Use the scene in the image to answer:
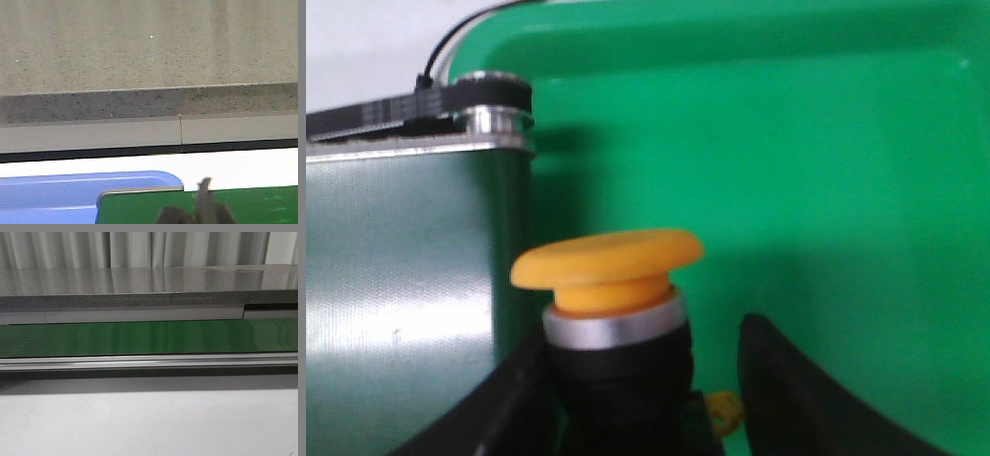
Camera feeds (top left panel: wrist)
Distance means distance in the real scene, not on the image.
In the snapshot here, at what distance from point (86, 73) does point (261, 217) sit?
0.329m

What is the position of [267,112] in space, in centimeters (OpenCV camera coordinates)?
(15.0, 0.0, 60.5)

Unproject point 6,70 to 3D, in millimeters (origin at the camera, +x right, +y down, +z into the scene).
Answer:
(-188, -55, 674)

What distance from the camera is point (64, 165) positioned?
24.82 inches

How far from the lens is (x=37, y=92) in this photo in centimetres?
60.4

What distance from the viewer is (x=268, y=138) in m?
0.625

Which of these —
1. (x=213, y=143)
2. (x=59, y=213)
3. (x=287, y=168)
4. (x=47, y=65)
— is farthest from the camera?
(x=47, y=65)

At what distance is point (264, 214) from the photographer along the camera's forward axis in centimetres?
40.7

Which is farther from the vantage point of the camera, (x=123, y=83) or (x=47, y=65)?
(x=47, y=65)

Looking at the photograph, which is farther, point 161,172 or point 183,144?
point 183,144

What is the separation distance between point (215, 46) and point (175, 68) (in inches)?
3.74

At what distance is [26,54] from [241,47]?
30.6cm

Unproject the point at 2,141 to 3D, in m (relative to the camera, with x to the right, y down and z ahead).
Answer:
(-0.184, 0.037, 0.638)

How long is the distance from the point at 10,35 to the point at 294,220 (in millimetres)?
569

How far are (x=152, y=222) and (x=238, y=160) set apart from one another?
23.1 centimetres

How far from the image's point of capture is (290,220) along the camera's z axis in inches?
15.65

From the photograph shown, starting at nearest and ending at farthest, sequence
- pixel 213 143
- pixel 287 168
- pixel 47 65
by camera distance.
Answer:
pixel 287 168 < pixel 213 143 < pixel 47 65

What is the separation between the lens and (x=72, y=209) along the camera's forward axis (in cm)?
54.5

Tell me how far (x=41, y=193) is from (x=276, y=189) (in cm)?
25.8

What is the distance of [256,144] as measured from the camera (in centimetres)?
63.1

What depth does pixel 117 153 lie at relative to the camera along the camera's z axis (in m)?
0.646

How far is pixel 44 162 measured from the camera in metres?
0.642
